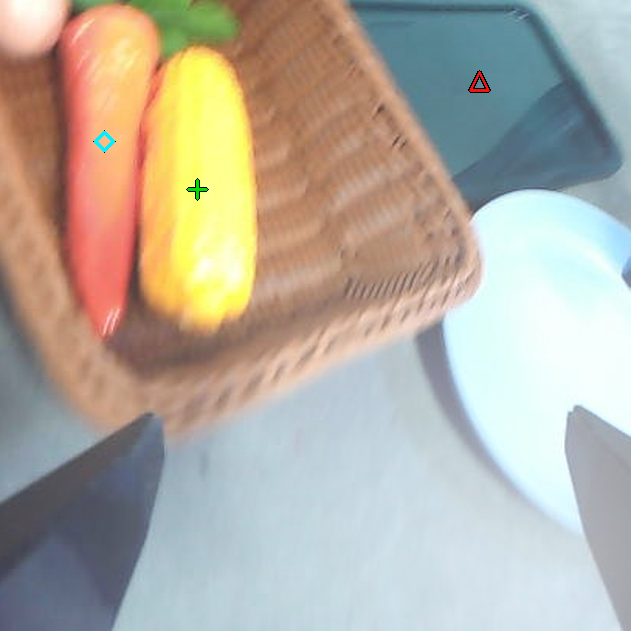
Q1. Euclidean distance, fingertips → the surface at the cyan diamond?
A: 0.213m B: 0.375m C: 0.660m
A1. A

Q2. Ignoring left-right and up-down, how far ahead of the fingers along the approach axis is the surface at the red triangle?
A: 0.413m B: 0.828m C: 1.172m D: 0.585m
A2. A

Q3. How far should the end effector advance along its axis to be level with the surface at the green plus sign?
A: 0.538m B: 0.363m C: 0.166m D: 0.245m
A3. C

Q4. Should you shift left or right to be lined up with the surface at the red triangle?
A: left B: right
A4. B

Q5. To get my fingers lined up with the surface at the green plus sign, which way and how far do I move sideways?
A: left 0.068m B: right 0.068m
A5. A

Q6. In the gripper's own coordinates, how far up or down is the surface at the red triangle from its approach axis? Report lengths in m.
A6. up 0.014m

